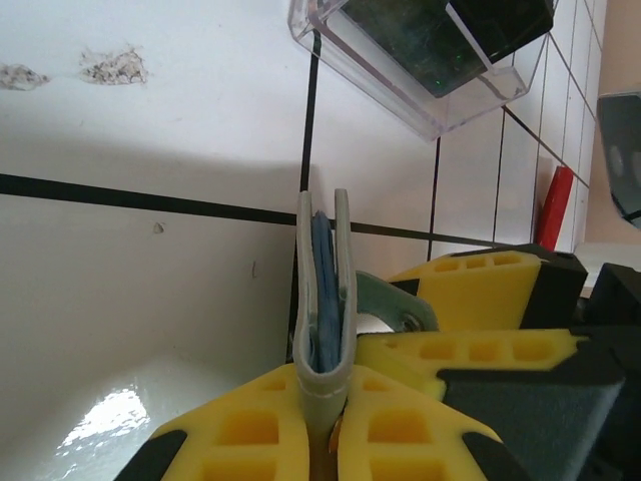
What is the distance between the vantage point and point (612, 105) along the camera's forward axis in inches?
4.68

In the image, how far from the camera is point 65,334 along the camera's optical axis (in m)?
0.088

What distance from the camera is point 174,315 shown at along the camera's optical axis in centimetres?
10.7

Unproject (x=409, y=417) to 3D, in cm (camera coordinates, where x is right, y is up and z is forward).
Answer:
(1.6, -3.1, 6.9)

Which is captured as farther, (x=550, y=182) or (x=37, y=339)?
(x=550, y=182)

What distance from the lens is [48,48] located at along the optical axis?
82mm

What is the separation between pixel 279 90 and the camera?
129mm

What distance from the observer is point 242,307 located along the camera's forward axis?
0.405ft

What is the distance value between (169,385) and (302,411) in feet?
0.178

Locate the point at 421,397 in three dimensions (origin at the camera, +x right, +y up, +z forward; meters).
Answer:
(0.019, -0.029, 0.074)

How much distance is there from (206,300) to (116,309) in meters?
0.025

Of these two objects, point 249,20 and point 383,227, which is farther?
point 383,227

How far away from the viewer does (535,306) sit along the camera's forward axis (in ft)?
0.502

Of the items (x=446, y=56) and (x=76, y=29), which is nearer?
(x=76, y=29)

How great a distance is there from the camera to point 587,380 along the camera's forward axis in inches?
3.43

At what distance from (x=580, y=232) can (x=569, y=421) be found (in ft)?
1.841

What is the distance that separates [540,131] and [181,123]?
360 mm

